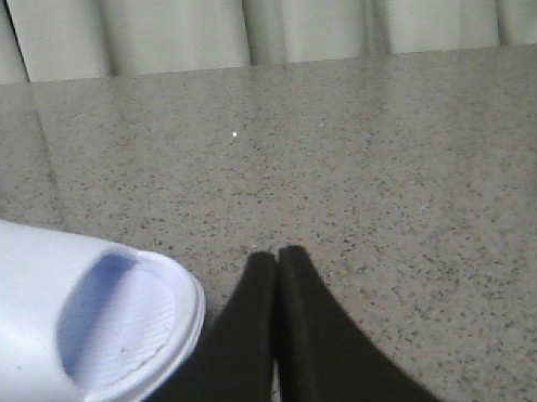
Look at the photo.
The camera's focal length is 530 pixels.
[request] the slipper @ x=26, y=308 less than 50 mm from the end effector fingertips
Return a boolean.
[reply] false
